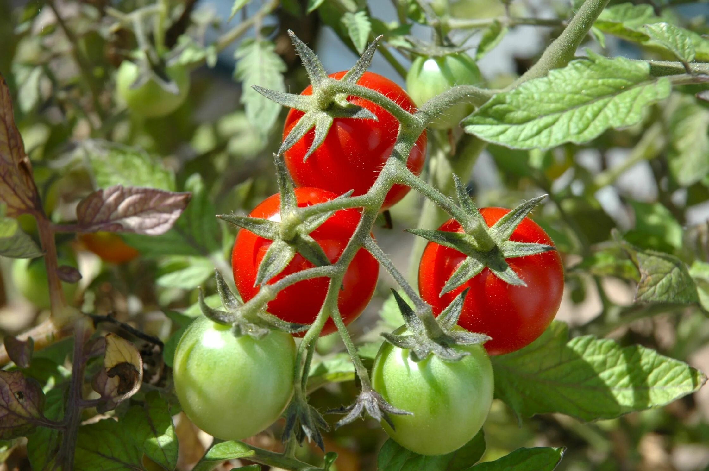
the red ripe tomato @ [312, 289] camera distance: 0.224 metres
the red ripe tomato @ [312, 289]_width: 0.032 metres
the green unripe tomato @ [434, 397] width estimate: 0.025 metres
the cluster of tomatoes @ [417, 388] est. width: 0.085 metres
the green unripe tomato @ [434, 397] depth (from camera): 0.209 metres
